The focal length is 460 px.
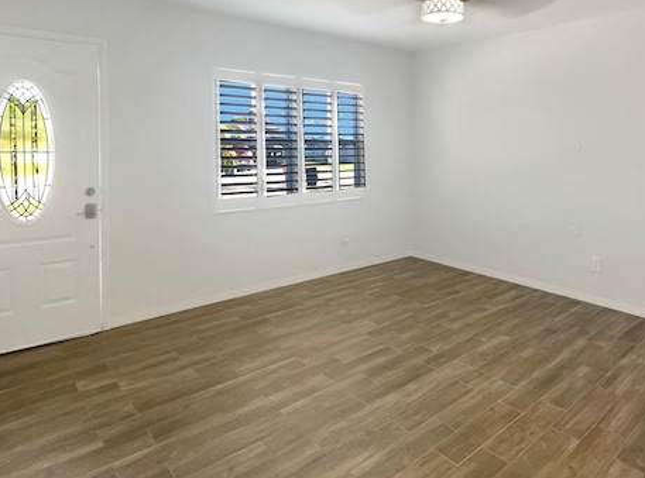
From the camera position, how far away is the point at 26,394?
3066 millimetres

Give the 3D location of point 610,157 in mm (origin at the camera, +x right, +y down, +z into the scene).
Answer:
(2679, -760, 4115)

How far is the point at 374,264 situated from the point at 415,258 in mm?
666

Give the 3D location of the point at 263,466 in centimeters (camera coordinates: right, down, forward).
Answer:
(-28, 110, 225)

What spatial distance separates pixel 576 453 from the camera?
7.23ft

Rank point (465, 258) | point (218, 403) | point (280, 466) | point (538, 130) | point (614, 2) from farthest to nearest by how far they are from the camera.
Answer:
point (465, 258)
point (538, 130)
point (614, 2)
point (218, 403)
point (280, 466)

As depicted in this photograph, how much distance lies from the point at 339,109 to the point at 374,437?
412 cm

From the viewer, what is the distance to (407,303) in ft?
14.9

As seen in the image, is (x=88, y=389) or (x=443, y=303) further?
(x=443, y=303)

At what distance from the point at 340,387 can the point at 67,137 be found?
2.86 meters

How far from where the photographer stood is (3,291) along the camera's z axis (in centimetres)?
365

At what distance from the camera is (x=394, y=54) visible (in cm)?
597

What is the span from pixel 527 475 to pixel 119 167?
375cm

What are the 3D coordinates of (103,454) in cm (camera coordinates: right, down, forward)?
(-109, 109, 241)

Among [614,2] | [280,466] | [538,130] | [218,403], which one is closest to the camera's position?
[280,466]

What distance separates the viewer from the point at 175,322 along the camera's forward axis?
4.24 metres

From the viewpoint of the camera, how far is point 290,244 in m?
5.25

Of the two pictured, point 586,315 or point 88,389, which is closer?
point 88,389

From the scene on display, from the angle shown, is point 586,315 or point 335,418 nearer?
point 335,418

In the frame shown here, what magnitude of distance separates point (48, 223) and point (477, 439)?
3.48 metres

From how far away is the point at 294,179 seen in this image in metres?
5.24

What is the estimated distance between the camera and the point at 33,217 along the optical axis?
375 cm

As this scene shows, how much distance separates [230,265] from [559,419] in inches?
132
